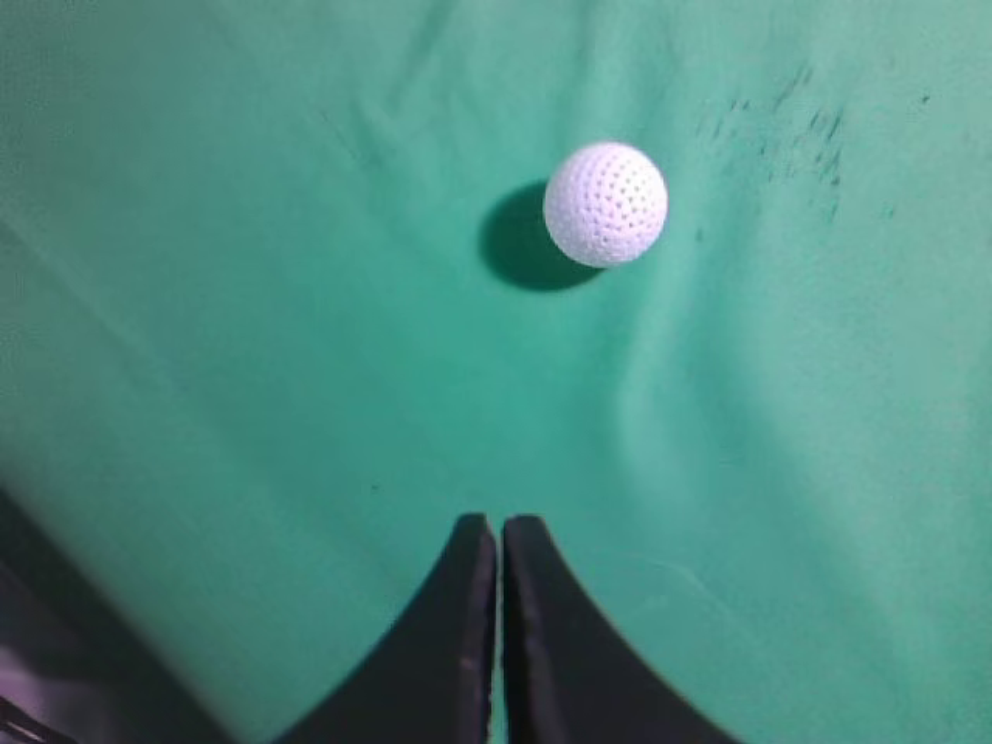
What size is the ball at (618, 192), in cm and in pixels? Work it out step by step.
Actual size ≈ 4.0 cm
Edge pixels: (561, 249), (650, 161)
Size in pixels = √((650 - 561)² + (249 - 161)²) = 125 px
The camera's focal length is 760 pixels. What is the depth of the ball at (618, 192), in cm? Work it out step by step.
Distance from the camera = focal length × actual size / size in pixels = 760 × 4.0 / 125 = 24.3 cm
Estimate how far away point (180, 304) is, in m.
0.283
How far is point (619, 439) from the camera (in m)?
0.269
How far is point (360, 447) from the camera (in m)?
0.274
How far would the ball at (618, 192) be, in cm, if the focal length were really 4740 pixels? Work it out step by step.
Distance from the camera = focal length × actual size / size in pixels = 4740 × 4.0 / 125 = 151.7 cm
